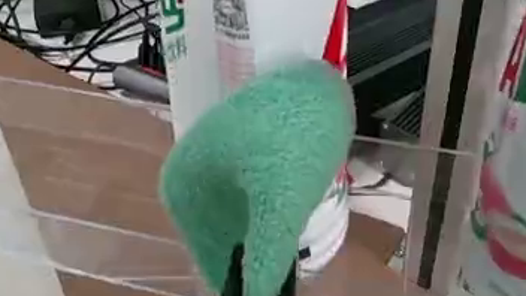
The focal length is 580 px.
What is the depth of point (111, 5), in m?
0.829
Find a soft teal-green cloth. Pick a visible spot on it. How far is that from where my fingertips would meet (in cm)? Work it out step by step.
Where the fingertips would meet: at (269, 272), depth: about 15.6 cm
Soft teal-green cloth: at (247, 175), depth: about 14.4 cm
Forward = object depth - fingertip depth = 14.4 - 15.6 = -1.2 cm
Right of the fingertips: about -0.5 cm
Down from the fingertips: about -2.8 cm
Distance = sqrt(forward^2 + right^2 + down^2) = sqrt((-1.2)^2 + (-0.5)^2 + (-2.8)^2) = 3.1 cm
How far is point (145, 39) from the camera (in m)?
0.649
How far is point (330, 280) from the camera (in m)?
0.228
